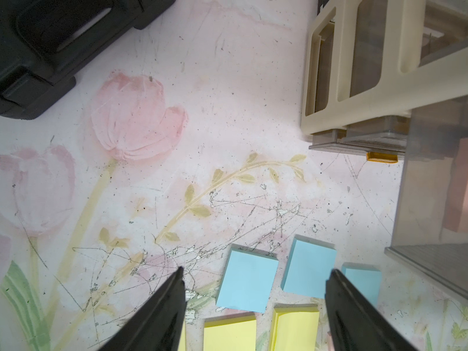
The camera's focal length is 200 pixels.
**Vertical offset of the black case at <29, 63> w.r.t. gripper axis, end-effector frame.**
8.9 cm up

**Advance the TCP 6 cm along its approach direction: would it remain short of the black case at <29, 63>? True or false?**
true

**Is the black case at <29, 63> left or right of the gripper, and by how much?**
20.7 cm left

